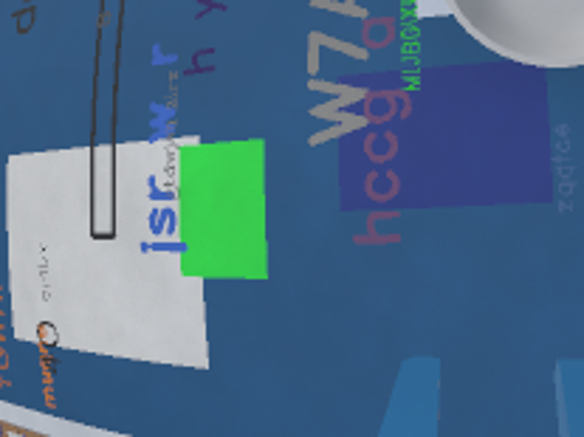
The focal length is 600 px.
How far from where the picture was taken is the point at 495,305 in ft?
0.76

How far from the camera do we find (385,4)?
0.25 meters

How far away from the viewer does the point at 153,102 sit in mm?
305

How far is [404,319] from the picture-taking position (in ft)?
0.81

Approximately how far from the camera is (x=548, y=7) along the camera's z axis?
0.705 feet

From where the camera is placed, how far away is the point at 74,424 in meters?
0.34

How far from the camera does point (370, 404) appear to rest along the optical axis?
0.26 metres
